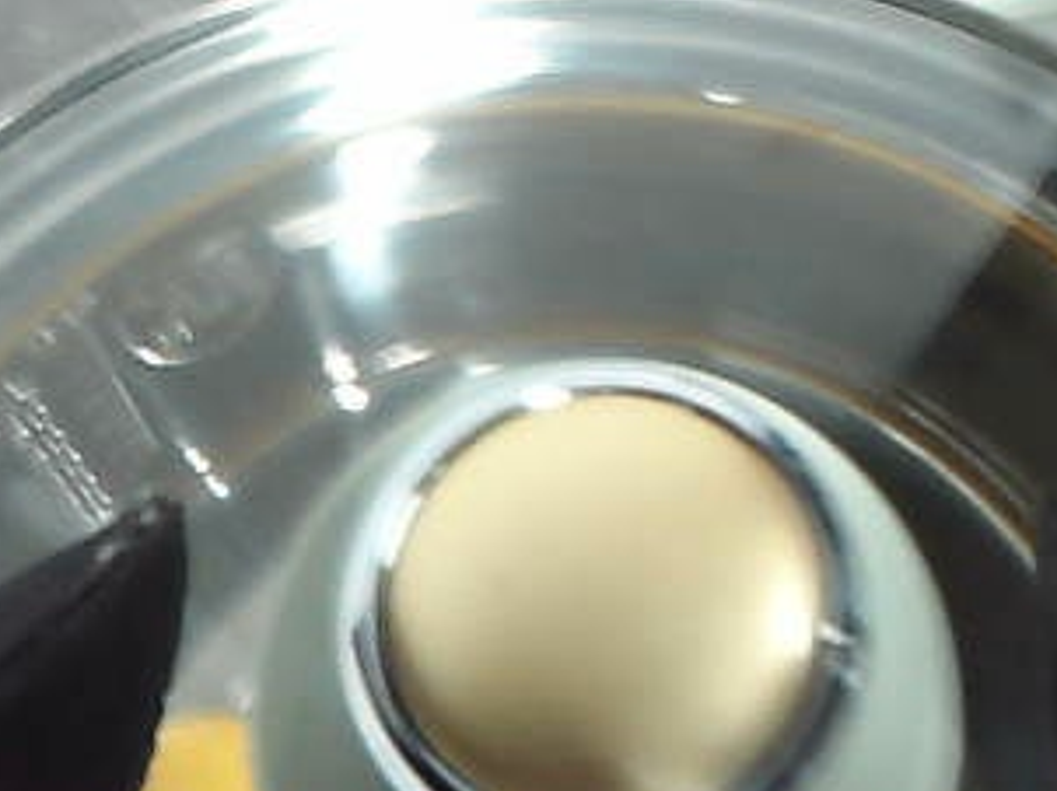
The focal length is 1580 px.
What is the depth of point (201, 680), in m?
0.285
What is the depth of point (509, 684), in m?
0.137
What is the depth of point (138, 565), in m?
0.117
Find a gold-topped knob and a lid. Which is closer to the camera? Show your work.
Gold-topped knob: at (607, 589), depth ≈ 14.1 cm
Lid: at (397, 176), depth ≈ 24.7 cm
Depths: 14.1 < 24.7
Closer to the camera: gold-topped knob
